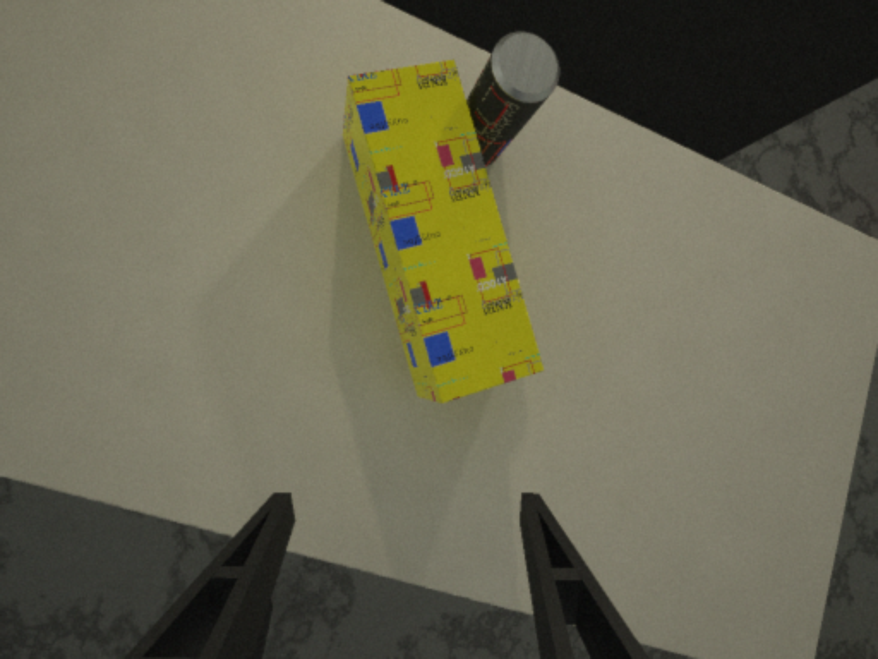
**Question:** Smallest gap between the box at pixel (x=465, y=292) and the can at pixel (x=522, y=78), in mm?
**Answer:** 12

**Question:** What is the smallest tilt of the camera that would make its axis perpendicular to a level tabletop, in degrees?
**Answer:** 14

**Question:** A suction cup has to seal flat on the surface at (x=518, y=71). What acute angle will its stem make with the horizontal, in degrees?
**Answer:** 90

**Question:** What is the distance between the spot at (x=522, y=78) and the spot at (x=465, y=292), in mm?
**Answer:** 159

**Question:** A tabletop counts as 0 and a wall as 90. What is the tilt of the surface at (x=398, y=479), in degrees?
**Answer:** 0

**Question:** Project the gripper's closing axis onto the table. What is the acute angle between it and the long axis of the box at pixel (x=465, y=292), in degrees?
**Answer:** 74

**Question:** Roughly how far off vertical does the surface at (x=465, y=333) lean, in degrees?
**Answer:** 90

